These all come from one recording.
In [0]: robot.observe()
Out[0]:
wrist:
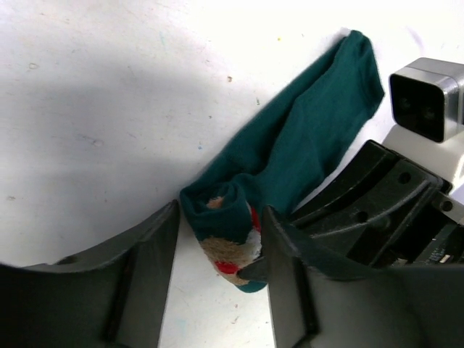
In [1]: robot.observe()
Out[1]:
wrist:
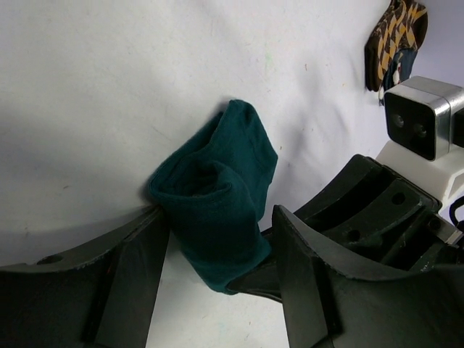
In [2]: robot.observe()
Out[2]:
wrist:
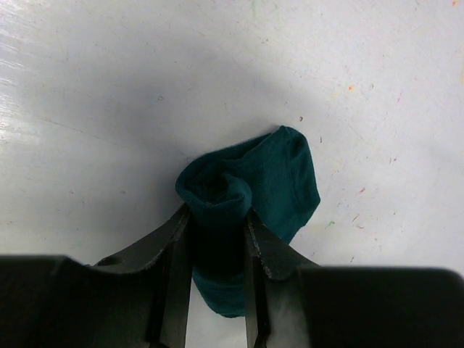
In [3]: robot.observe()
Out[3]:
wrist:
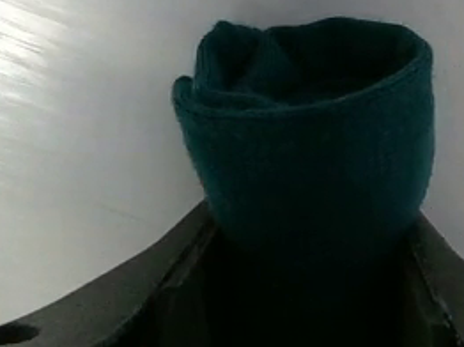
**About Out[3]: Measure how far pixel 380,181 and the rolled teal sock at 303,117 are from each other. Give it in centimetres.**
1.9 centimetres

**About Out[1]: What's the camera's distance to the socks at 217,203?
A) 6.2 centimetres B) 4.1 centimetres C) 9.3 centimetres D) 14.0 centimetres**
D

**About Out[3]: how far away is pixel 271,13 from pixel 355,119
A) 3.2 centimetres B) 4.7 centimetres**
B

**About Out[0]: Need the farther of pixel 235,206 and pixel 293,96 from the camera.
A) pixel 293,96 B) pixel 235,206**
A

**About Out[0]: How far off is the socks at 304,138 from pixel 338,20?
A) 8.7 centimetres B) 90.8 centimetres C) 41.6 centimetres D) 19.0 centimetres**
A

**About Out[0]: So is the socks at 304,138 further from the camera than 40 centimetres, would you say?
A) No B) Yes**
A

